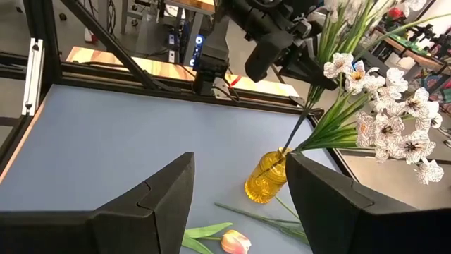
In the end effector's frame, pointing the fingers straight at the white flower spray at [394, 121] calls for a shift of 16.4 cm right and 2.2 cm down.
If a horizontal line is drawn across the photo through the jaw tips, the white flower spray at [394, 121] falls above it.
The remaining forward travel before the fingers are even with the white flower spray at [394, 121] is 12.5 cm.
